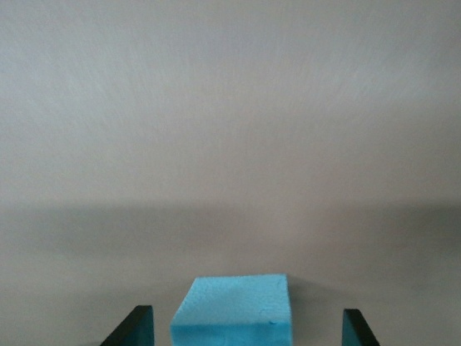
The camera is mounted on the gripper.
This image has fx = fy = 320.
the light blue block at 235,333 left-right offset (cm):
0.5 left
